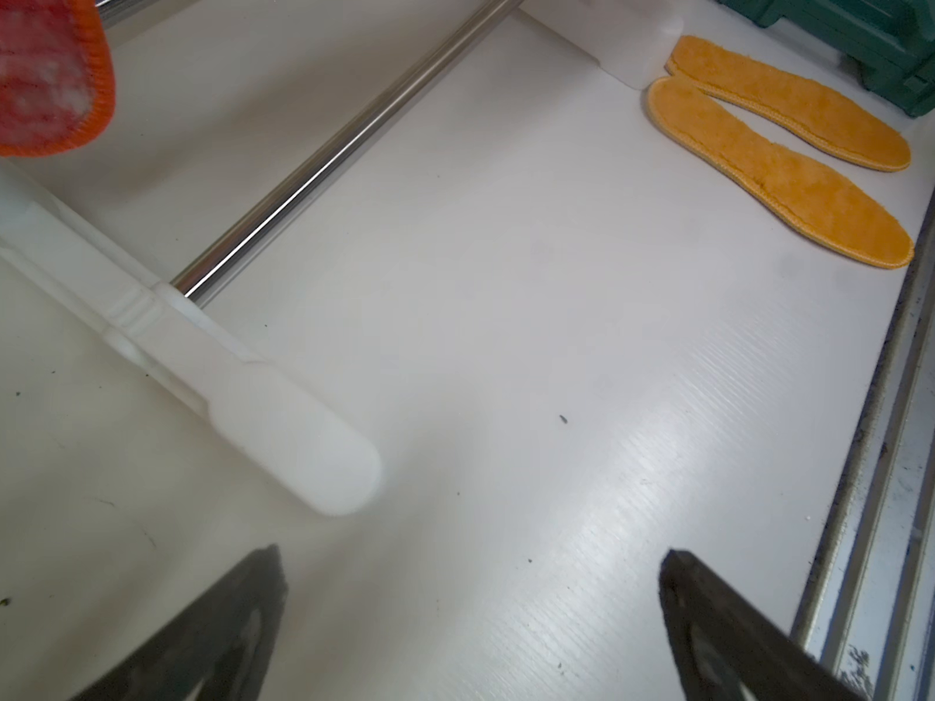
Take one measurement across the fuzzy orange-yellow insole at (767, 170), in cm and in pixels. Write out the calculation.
True size ~ 23.9 cm
Endpoints: (647, 95), (910, 259)
Size in the image = sqrt((910 - 647)**2 + (259 - 95)**2) = 310 px
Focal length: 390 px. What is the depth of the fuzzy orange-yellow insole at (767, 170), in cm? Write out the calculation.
Depth = focal length * true size / size in the image = 390 * 23.9 / 310 = 30.1 cm
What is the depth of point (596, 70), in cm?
32.2
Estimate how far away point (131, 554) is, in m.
0.165
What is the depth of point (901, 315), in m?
0.291
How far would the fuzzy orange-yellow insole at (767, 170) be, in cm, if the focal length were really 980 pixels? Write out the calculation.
Depth = focal length * true size / size in the image = 980 * 23.9 / 310 = 75.6 cm
